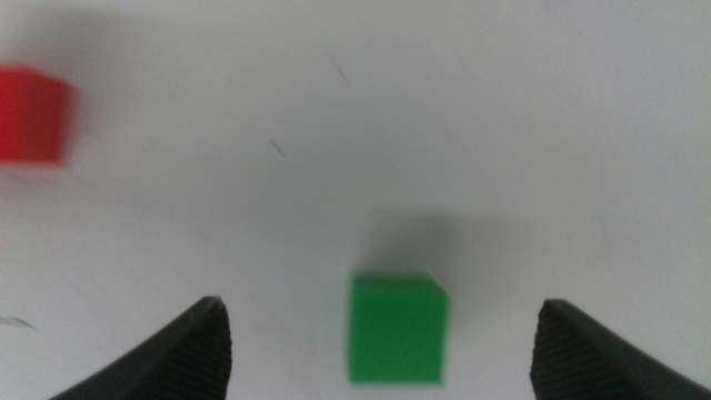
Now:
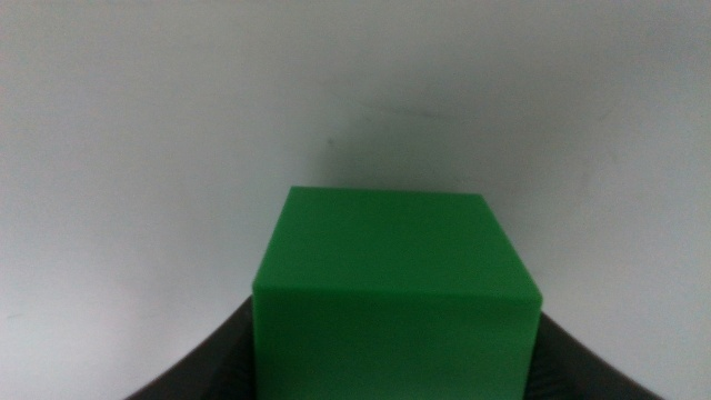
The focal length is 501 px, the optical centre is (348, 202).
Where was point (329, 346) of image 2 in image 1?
[381, 328]
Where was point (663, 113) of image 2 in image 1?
[504, 245]
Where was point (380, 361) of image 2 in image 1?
[400, 334]
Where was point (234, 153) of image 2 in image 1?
[323, 266]
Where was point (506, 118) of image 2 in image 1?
[440, 248]
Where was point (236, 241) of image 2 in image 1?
[320, 309]
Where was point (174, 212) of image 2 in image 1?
[293, 295]
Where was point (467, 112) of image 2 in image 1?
[424, 246]
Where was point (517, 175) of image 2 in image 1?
[447, 273]
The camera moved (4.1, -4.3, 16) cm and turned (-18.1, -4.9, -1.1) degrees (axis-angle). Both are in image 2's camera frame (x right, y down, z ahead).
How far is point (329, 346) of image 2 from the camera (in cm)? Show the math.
Match in image 1: (381, 328)
Lens distortion: small
Corrected for the turn = (381, 328) rotated by (18.1, 4.9, 1.1) degrees = (422, 168)
Disparity in y = 168 - 346 = -178 px
Pixels from centre = 168 - 202 = -34 px
Depth = (focal length · move down - pixels from centre · move ahead) / disparity = (501 · (-4.3) - (-34) · 16) / (-178) = (-2154.3 - (-544)) / (-178) = -1610.3 / (-178) = 9.0 cm
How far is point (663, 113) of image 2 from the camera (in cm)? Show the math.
Match in image 1: (504, 245)
Lens distortion: small
Corrected for the turn = (504, 245) rotated by (18.1, 4.9, 1.1) degrees = (558, 87)
Disparity in x = 558 - 663 = -105 px
Pixels from centre = 558 - 348 = 210 px
Depth = (focal length · move right - pixels from centre · move ahead) / disparity = (501 · 4.1 - 210 · 16) / (-105) = (2054.1 - 3360) / (-105) = -1305.9 / (-105) = 12.4 cm
